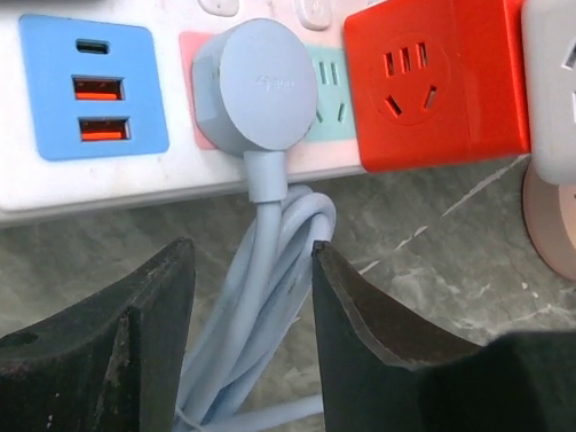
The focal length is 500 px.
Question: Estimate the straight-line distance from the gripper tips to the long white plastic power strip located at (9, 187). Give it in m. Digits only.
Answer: 0.069

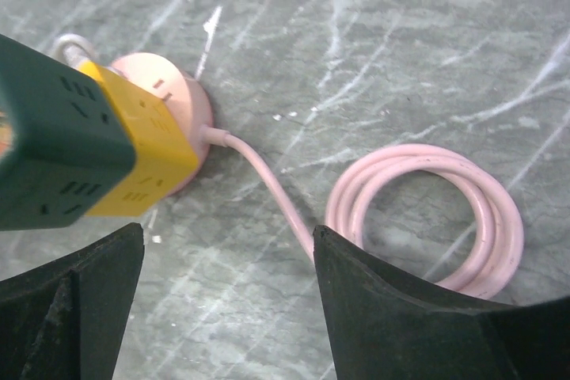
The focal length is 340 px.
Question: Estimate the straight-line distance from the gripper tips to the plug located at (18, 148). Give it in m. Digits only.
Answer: 0.083

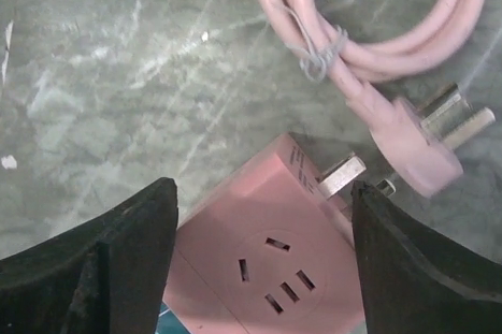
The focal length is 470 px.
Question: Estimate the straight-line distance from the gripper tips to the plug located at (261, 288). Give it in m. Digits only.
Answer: 0.031

